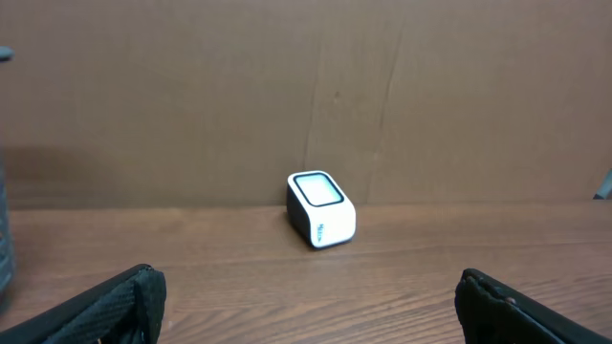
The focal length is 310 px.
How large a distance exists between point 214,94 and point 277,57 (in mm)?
123

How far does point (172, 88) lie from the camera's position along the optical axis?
0.51 meters

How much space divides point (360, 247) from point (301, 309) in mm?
174

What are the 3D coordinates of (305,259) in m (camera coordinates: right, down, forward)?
(-0.003, 0.135, 0.486)

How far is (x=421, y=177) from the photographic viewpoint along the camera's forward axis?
0.68 metres

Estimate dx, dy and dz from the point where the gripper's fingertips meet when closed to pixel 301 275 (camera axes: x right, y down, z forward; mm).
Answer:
(-7, 117, 358)

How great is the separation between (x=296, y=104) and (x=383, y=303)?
35.4 centimetres

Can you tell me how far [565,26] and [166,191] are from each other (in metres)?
0.84

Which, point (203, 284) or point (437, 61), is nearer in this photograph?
point (203, 284)

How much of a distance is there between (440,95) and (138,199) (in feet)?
2.01

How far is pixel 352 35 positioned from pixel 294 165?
25.7 cm

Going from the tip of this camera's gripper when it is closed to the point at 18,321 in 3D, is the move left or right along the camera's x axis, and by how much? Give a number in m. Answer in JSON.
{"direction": "left", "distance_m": 0.319}

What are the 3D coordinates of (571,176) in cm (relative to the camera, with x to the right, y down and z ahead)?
(67.1, 0.9, 78.1)

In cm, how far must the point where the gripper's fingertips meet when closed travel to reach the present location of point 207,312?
33.5

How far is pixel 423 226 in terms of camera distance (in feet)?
2.01

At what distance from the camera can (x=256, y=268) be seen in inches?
18.01

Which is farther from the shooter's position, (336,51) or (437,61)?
(437,61)

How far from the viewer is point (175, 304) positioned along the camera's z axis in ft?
1.26

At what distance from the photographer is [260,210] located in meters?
0.60

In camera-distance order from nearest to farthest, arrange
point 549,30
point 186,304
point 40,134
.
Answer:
point 186,304
point 40,134
point 549,30

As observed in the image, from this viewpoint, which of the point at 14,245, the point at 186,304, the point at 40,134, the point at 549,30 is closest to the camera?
the point at 186,304

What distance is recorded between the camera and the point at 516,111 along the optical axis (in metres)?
0.67

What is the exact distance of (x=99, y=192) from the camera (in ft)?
1.83

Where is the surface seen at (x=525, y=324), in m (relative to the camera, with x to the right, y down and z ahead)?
(0.047, 0.033, 0.067)

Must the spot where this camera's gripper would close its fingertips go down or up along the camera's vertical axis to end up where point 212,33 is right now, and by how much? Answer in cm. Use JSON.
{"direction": "up", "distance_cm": 25.3}

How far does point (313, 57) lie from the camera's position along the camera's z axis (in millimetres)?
532

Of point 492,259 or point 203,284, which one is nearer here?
point 203,284
